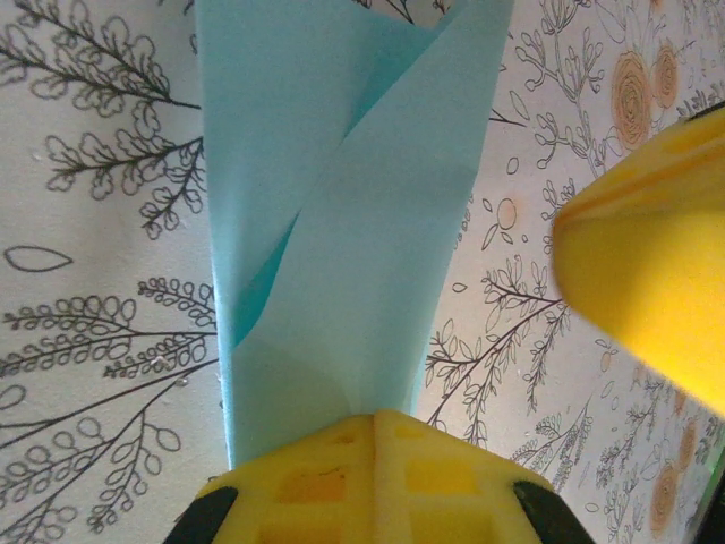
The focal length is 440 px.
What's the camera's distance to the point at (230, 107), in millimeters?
It's 71 mm away.
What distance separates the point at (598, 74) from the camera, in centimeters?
Roughly 15.5 cm.
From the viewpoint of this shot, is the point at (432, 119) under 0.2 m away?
Yes
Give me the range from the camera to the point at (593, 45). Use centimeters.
Estimated at 15.1 cm.
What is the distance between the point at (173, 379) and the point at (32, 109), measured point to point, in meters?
~0.042 m
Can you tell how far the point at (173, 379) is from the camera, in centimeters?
The depth is 7.0 cm.
